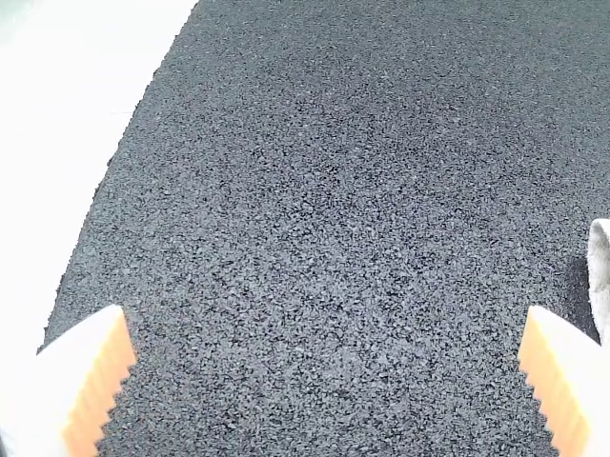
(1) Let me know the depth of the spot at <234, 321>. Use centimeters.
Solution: 20.1 cm
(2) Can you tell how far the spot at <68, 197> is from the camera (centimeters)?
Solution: 24.3 cm
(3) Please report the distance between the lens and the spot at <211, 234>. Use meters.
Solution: 0.224 m
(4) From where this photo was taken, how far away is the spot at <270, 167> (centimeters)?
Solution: 24.5 cm
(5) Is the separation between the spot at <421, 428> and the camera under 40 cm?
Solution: yes
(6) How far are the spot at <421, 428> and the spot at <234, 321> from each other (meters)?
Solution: 0.083 m
